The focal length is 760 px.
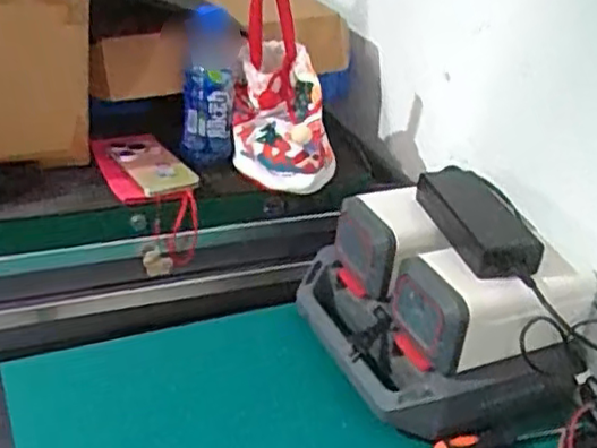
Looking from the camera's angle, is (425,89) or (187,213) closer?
(187,213)

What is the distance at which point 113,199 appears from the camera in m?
0.940

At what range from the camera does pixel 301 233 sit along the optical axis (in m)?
1.007

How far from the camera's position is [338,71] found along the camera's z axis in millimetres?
1141

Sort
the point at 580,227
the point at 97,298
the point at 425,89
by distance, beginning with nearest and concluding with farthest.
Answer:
the point at 580,227 < the point at 97,298 < the point at 425,89

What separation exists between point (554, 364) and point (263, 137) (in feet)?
1.467

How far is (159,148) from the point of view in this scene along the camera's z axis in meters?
0.981

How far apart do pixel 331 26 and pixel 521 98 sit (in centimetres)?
32.0

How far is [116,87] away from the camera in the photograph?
982mm

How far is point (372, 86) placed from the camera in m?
1.189

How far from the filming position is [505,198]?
965mm

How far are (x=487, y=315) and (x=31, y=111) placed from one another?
64.7 centimetres

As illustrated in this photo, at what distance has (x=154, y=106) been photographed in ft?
3.414

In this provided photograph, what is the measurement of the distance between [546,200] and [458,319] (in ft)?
0.765

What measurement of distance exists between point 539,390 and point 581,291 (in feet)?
0.384

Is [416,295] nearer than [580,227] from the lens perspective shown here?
Yes

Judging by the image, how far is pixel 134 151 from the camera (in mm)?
985

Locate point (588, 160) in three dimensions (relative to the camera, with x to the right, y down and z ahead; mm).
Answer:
(333, -74, 880)

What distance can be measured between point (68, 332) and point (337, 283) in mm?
351

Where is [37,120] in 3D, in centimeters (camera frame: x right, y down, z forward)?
(-35.3, -14.0, 102.5)

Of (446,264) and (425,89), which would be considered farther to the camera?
(425,89)

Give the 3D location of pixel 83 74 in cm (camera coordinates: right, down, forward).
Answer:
(-27.4, -19.1, 96.3)

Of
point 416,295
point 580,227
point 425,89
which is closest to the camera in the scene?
point 416,295
